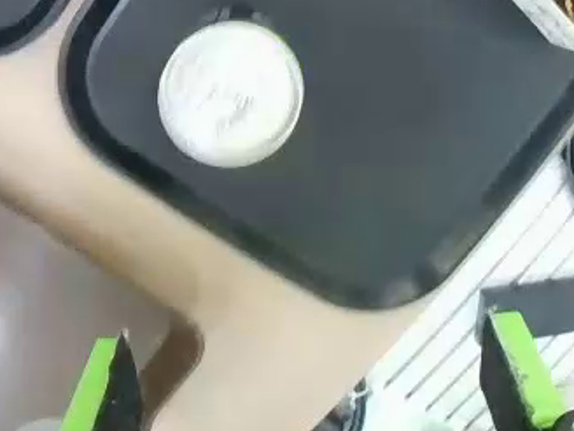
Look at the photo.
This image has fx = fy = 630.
Question: distance camera point (x=9, y=377)
Use millimeters.
Answer: 404mm.

Question: Is point (x=511, y=34) nearer to the camera than point (x=291, y=358), or the other way round?
Answer: Point (x=511, y=34).

Question: Please report how much more distance separates the camera from point (x=223, y=314) than from point (x=461, y=32). Use millimeters.
Answer: 60mm.

Question: Which one is less deep in the scene, point (x=216, y=356) or point (x=492, y=72)?
Answer: Point (x=492, y=72).

Question: Between point (x=9, y=377) and point (x=492, y=72), how far is it, in millimeters?
Answer: 372mm.

Question: How far is it from point (x=461, y=32) over to point (x=291, y=358), in millimeters?
Answer: 232mm.

